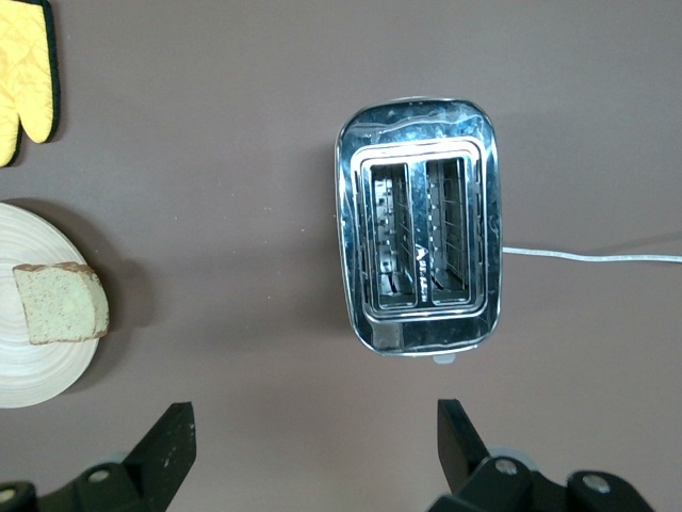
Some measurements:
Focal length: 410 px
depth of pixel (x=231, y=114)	55.5 cm
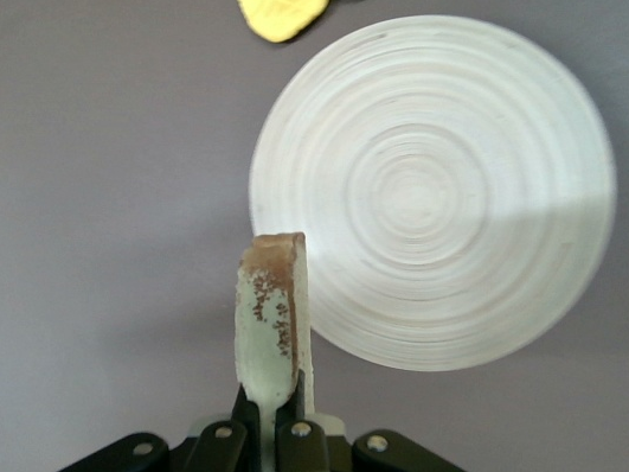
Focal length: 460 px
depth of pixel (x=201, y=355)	54.1 cm
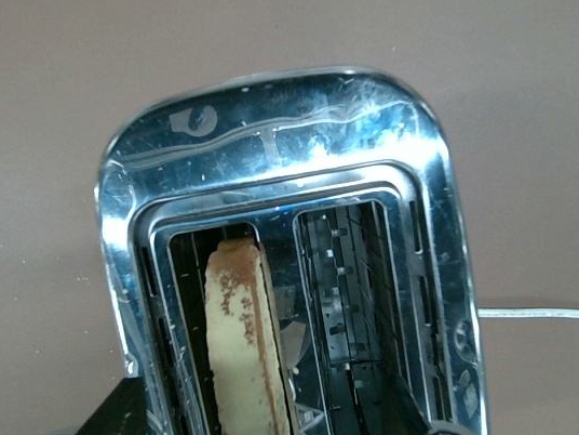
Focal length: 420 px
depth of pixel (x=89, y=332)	36.0 cm
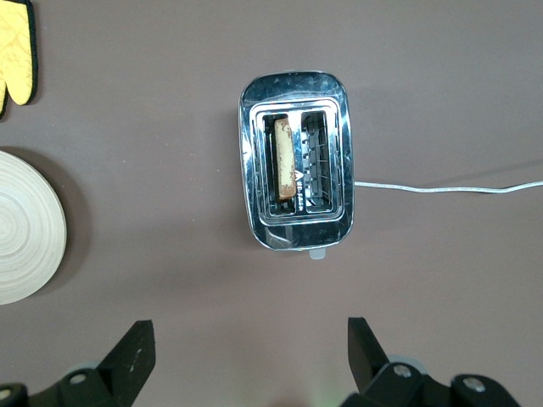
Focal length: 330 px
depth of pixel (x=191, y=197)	63.9 cm
